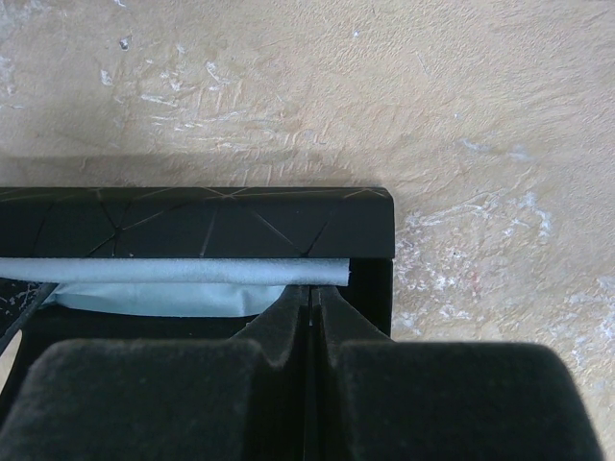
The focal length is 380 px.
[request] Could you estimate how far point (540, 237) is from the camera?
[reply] roughly 144 mm
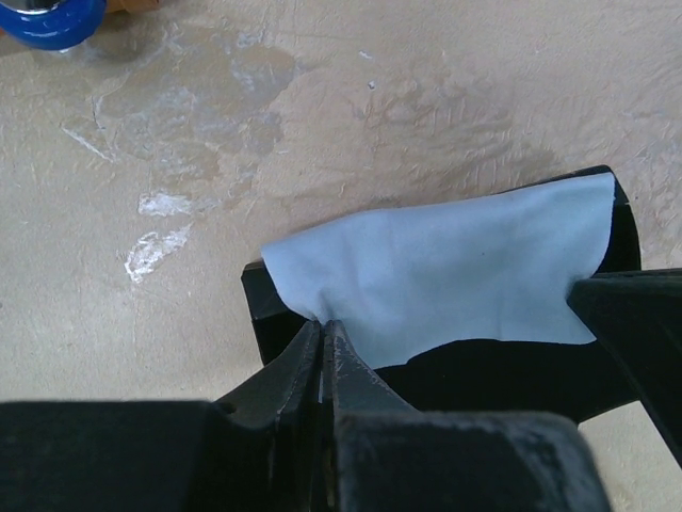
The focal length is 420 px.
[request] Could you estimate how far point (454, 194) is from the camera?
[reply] roughly 193 mm
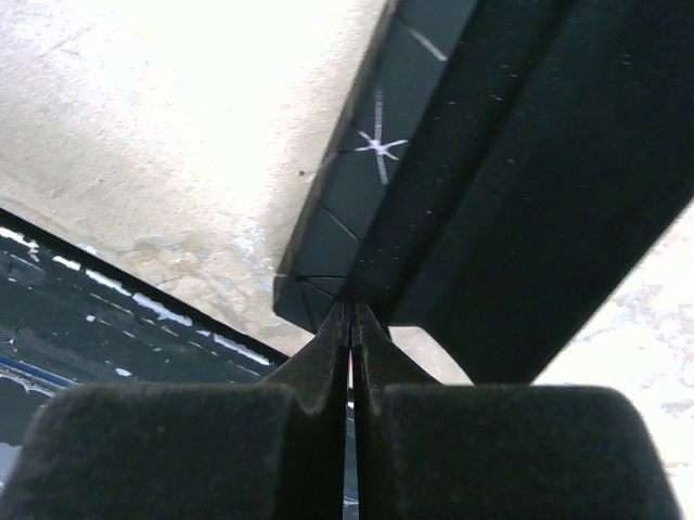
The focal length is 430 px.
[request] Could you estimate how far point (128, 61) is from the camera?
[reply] roughly 134 mm
